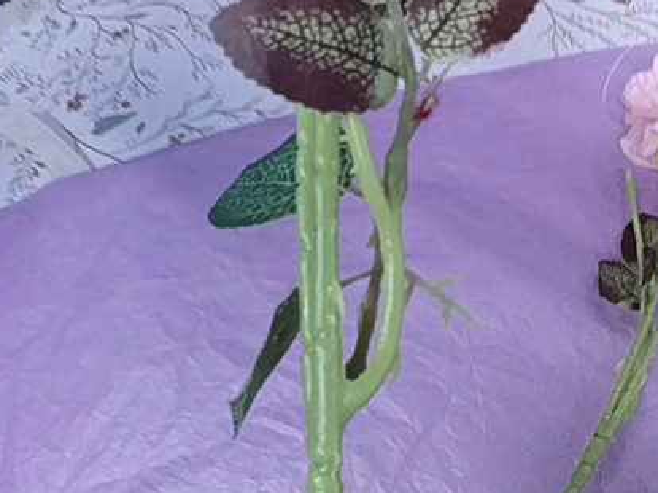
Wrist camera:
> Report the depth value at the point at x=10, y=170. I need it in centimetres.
Approximately 32.4 cm.
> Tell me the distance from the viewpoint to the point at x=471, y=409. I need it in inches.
The point at x=471, y=409 sits about 7.6 in away.
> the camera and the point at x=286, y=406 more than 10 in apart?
Nope
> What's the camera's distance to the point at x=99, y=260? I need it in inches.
About 10.4 in.
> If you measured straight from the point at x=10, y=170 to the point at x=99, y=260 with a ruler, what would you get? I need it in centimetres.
Approximately 13.0 cm.
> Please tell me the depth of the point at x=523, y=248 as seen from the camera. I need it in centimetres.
About 22.2 cm from the camera.
